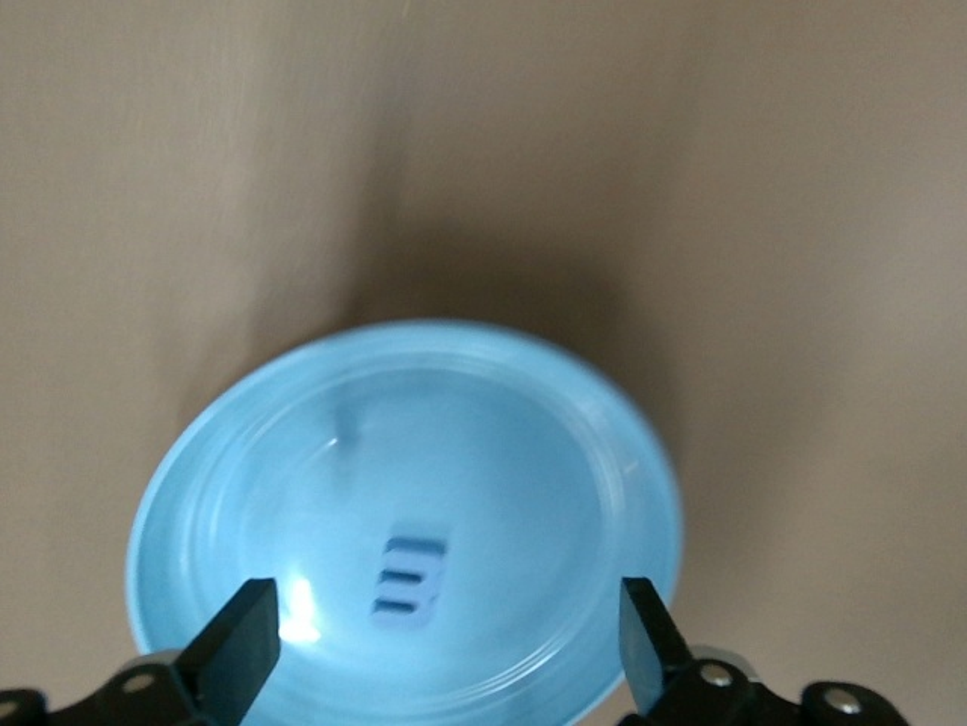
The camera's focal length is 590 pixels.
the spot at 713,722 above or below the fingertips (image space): Below
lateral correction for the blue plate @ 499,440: Right
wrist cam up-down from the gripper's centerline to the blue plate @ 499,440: 3 cm up
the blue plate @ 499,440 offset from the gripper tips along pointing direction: 6 cm
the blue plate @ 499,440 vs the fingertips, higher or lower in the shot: Higher
